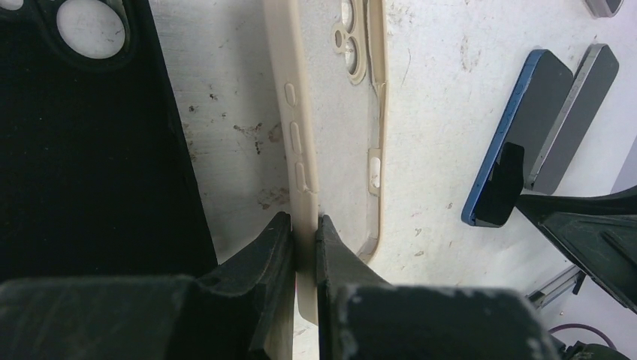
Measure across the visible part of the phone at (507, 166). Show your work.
True span ≈ 14.5 cm
Edge pixels: (482, 226), (555, 57)
Apparent span = √((555 − 482)² + (226 − 57)²) = 184 px
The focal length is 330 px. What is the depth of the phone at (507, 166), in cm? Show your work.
Distance = focal length × true span / apparent span = 330 × 14.5 / 184 = 26.0 cm
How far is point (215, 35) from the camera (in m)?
0.117
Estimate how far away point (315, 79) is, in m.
0.144
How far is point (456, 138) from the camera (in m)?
0.227
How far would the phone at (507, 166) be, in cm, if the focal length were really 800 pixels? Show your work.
Distance = focal length × true span / apparent span = 800 × 14.5 / 184 = 63.0 cm
